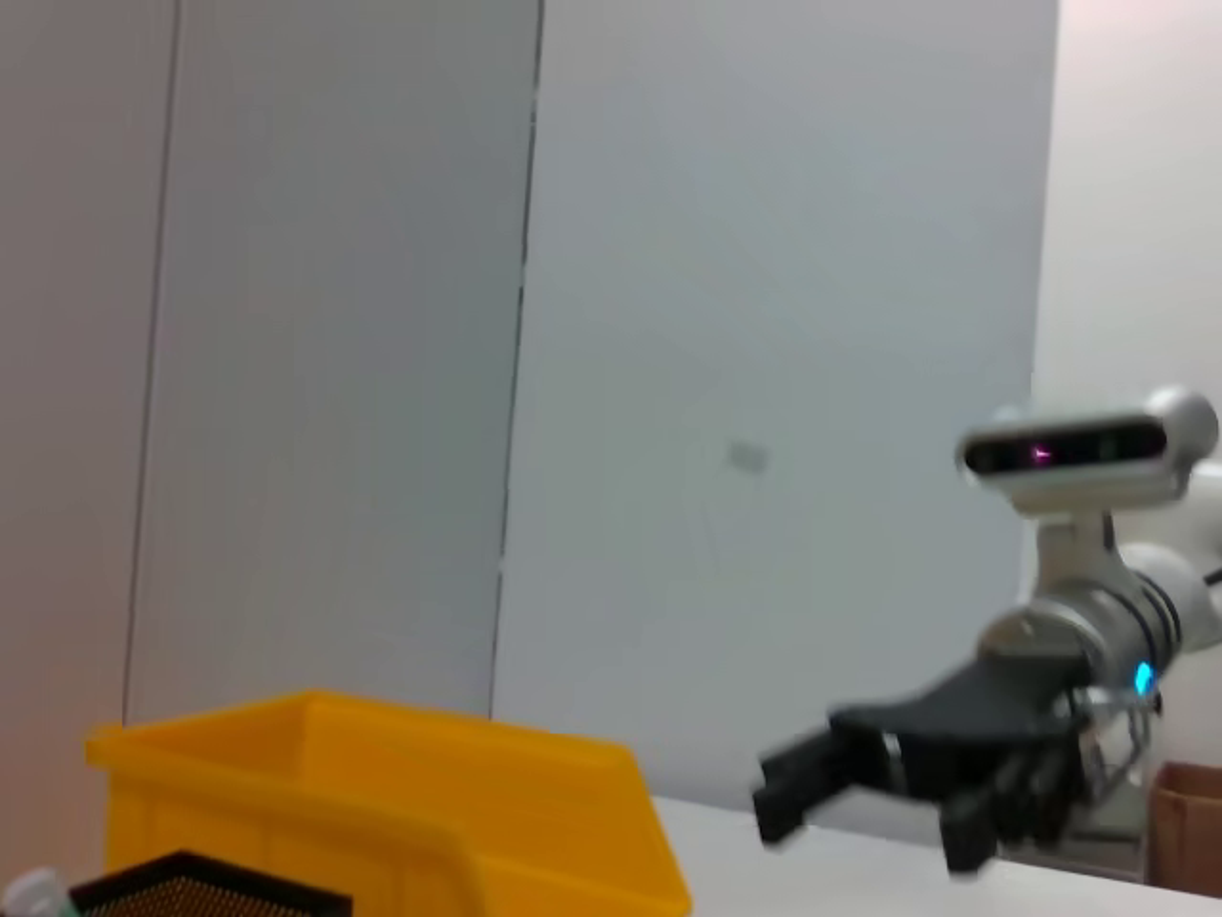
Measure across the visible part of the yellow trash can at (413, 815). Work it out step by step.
True size ≈ 24.3 cm
Edge pixels: (95, 764), (673, 858)
Size in the image = √((673 - 95)² + (858 - 764)²) = 586 px
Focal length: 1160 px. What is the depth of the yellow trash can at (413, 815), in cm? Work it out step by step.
Depth = focal length · true size / size in the image = 1160 · 24.3 / 586 = 48.1 cm
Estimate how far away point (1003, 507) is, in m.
0.85
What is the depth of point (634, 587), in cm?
93.2
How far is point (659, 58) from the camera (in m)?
0.93
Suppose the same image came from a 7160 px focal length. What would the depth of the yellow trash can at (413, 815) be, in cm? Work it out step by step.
Depth = focal length · true size / size in the image = 7160 · 24.3 / 586 = 296.9 cm
